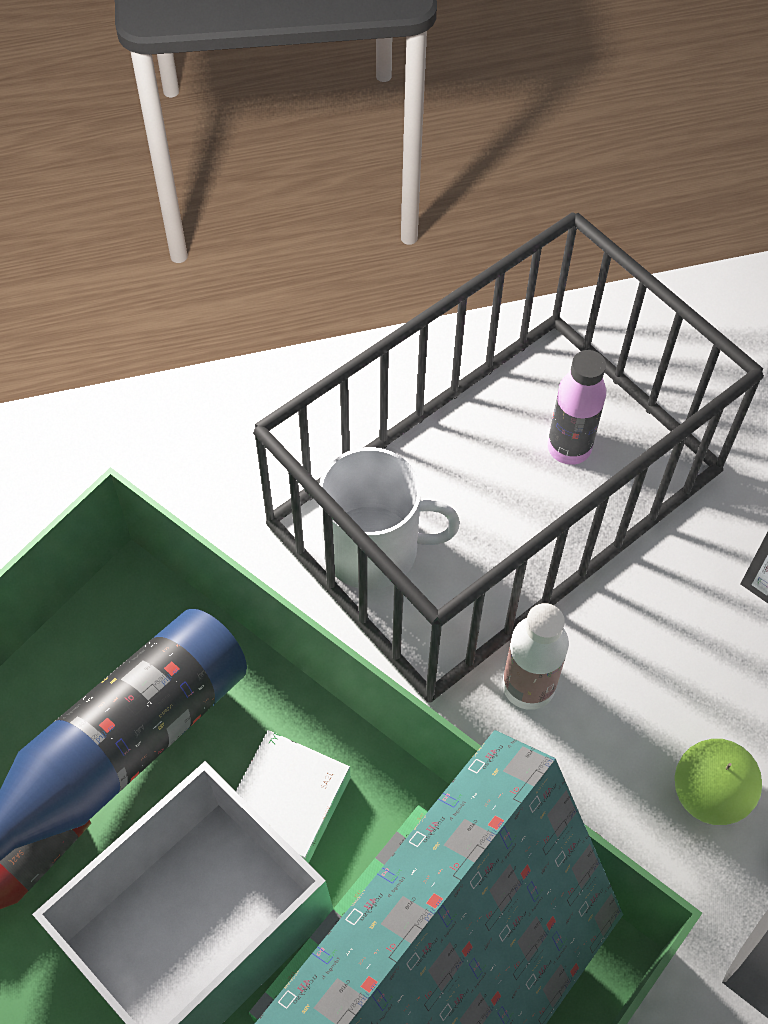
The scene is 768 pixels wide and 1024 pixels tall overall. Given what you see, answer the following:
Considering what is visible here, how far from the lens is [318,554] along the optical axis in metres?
1.26

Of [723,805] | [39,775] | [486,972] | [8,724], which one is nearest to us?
[486,972]

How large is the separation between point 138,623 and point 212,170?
129.3 centimetres

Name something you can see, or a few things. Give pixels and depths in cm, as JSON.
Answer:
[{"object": "box", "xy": [294, 790], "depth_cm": 111.7}]

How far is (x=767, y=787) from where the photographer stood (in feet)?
3.79

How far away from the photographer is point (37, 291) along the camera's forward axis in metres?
2.18

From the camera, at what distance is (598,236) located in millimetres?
1239

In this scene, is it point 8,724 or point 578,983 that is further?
point 8,724

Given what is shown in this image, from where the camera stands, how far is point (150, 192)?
2290 mm

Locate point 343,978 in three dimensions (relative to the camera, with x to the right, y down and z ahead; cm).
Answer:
(-2.5, 28.6, 83.2)

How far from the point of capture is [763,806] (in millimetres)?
1145

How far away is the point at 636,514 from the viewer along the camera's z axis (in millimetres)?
1286

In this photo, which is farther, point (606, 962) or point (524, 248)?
point (524, 248)

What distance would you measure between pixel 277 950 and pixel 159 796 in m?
0.19

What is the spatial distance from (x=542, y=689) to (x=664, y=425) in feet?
1.07

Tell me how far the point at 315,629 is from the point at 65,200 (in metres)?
1.42

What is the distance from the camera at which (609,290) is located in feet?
4.66

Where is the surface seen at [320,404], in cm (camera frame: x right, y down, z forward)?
(-6.3, -10.7, 134.5)
